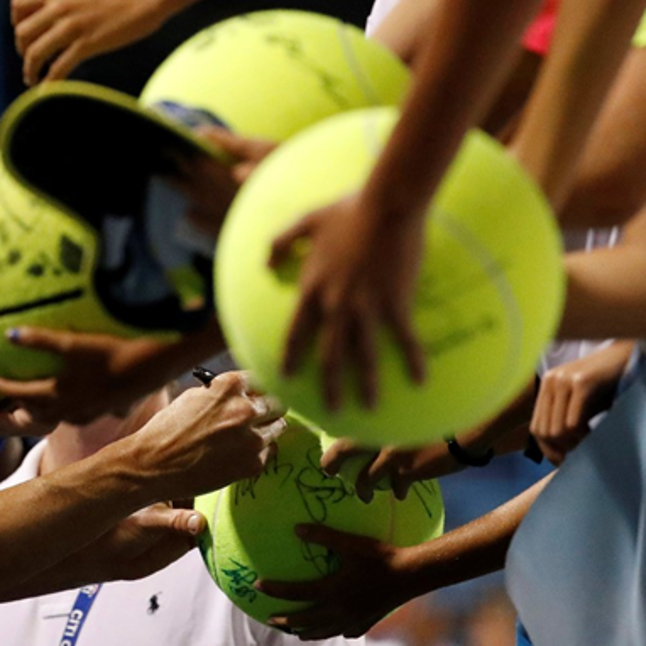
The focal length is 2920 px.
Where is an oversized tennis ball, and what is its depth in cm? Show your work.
Pixel: (452, 295)
Edges: (220, 240), (555, 322)
Span in the image = sqrt((555 - 220)**2 + (322 - 240)**2) = 345 px
Real span ~ 23.0 cm
Depth = focal length * real span / span in the image = 2920 * 23.0 / 345 = 194.7 cm
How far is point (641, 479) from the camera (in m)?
2.71
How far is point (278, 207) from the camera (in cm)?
193.6
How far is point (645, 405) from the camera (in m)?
2.68
